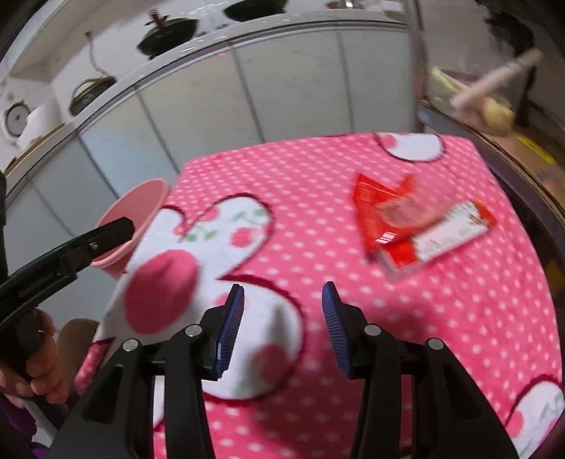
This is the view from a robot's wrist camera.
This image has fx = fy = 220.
what depth is pixel (429, 148) at
Answer: 264 mm
How far is the pink tablecloth at pixel (461, 318) from the red wrapper at pixel (418, 224)?
Answer: 88 mm
Depth reading at the red wrapper at pixel (418, 224)?
Answer: 151 mm
Please tell me whether pixel (409, 184) or pixel (118, 88) is farther from the camera.
Answer: pixel (118, 88)
What depth does the camera see the pink tablecloth at pixel (461, 318) at?
Answer: 123 mm
how far is it pixel (131, 243) to pixel (142, 236)
Answer: 21 mm
Depth to pixel (220, 329), please.
Answer: 80 mm
depth of pixel (131, 243) relative to pixel (322, 337), how much more
Answer: 121 mm
